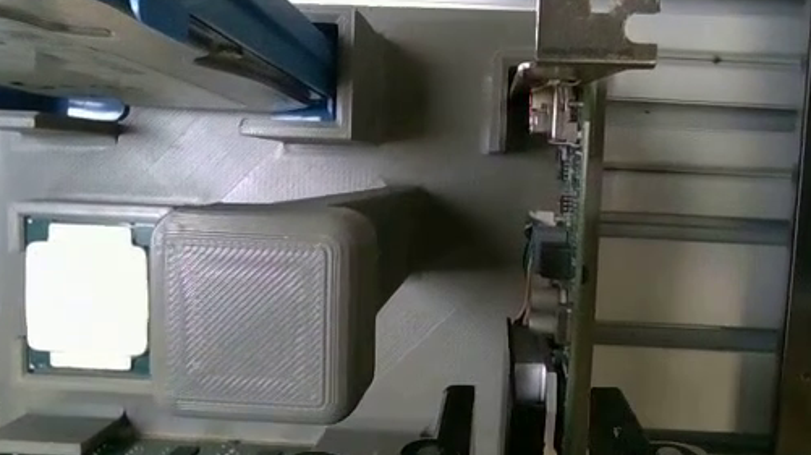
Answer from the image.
[request] Can you tell how far the CPU at [84, 295] is from the camera?
(1) 11.0 cm
(2) 21.2 cm
(3) 40.9 cm
(4) 5.7 cm
[reply] 2
[request] How broad is the raised square block at [253, 310]?
(1) 8.7 cm
(2) 5.0 cm
(3) 15.0 cm
(4) 2.9 cm
[reply] 4
[request] which one closer to camera, the gpu at [567, 267] or the fixture tray at [433, 154]?
(1) the fixture tray
(2) the gpu
[reply] 2
[request] I'd like the distance from the camera to the raised square block at [253, 310].
(1) 5.7 cm
(2) 8.2 cm
(3) 3.9 cm
[reply] 2
[request] How much distance lies between the raised square block at [253, 310] and the fixture tray at [433, 154], point to point?
(1) 2.5 cm
(2) 4.5 cm
(3) 14.4 cm
(4) 8.1 cm
[reply] 3
